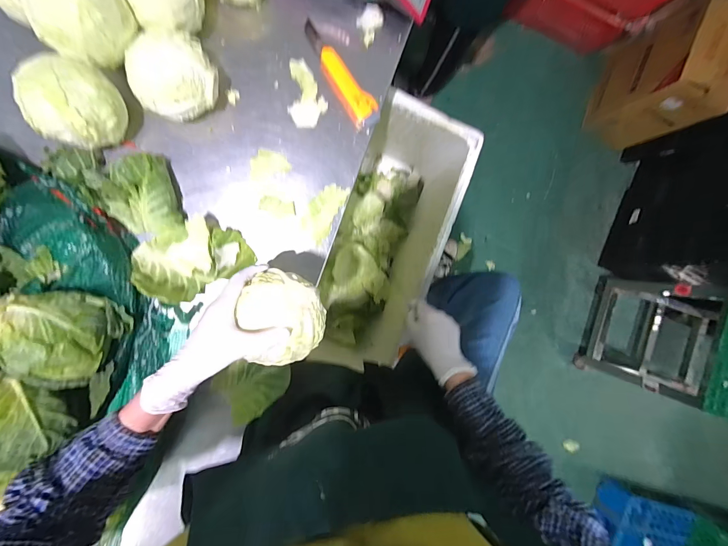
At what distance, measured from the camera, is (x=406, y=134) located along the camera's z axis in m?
0.89

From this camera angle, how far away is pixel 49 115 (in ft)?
1.41

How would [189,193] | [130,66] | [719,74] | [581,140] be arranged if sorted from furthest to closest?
[581,140], [719,74], [189,193], [130,66]

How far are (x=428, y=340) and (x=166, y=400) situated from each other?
361 millimetres

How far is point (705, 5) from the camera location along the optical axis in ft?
3.81

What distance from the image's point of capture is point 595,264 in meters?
1.70

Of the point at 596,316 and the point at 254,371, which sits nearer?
the point at 254,371

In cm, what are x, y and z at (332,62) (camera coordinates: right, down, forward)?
(-5.4, -35.7, 56.4)

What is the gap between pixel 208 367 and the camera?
35.9cm

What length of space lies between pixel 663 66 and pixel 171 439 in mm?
1948

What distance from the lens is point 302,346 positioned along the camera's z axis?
39.9 cm

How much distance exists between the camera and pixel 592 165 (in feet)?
5.40

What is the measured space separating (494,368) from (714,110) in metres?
1.44

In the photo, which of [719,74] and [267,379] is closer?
[267,379]

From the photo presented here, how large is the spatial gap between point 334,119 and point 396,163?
22.03 inches

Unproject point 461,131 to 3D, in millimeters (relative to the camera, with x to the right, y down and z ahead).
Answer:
(232, -336, 789)

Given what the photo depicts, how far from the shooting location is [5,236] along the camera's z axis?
50.0 cm

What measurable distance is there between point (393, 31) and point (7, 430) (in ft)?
2.68

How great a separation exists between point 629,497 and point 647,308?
3.001 ft

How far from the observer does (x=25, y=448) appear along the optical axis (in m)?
0.43

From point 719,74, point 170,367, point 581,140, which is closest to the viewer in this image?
point 170,367

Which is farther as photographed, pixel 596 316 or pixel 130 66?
pixel 596 316

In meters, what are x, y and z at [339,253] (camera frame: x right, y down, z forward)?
(-0.066, -0.053, 0.902)
